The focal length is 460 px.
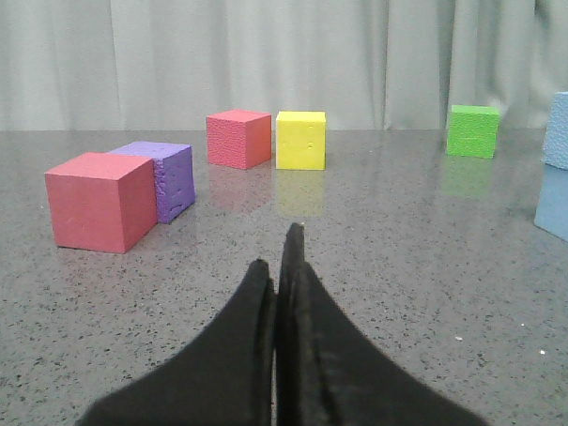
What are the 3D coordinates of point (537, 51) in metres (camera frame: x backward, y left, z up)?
(-0.774, -0.430, 0.275)

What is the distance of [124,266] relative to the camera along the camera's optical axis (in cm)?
34.2

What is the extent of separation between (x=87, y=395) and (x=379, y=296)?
0.180 metres

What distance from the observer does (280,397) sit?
90mm

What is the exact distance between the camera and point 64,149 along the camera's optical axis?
0.649 metres

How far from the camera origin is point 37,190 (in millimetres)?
491

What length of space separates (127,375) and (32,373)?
4.9 centimetres

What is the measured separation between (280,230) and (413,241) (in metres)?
0.113

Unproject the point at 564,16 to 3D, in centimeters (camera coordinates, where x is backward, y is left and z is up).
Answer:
(-74.2, -46.0, 32.2)

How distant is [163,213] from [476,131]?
432mm

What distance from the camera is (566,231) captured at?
0.386m

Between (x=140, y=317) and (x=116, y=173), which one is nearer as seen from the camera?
(x=140, y=317)

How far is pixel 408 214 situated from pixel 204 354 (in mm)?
391

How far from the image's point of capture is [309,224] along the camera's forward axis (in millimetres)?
414

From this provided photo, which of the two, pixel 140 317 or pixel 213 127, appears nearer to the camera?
pixel 140 317

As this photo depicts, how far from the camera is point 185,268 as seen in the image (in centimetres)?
34.0

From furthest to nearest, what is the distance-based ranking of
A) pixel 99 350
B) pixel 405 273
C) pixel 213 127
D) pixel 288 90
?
1. pixel 288 90
2. pixel 213 127
3. pixel 405 273
4. pixel 99 350

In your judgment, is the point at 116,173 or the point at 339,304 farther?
the point at 116,173

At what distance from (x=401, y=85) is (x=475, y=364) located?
23.44 inches

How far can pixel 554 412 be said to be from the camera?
0.722 ft

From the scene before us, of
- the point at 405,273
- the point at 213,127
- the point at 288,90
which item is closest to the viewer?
the point at 405,273

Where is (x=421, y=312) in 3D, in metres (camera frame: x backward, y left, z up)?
(-0.292, -0.086, -0.062)

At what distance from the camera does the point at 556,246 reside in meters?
0.381
